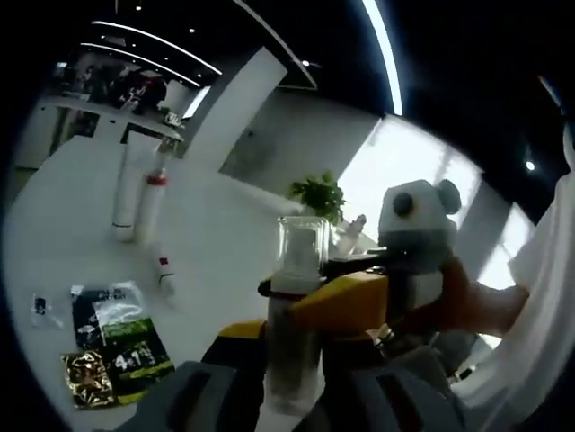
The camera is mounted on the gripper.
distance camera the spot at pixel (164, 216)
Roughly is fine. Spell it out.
Thirty-eight centimetres

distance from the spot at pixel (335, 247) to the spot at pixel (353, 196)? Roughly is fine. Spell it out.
One hundred fifty-five centimetres

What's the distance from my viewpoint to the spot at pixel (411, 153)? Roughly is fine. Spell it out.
Two hundred three centimetres

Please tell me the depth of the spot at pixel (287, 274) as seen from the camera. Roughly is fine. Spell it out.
Nine centimetres

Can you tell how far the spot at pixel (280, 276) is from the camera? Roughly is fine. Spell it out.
Nine centimetres

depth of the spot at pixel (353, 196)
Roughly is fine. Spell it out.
Two hundred thirty-seven centimetres

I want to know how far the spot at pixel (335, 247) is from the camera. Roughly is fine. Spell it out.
One hundred two centimetres

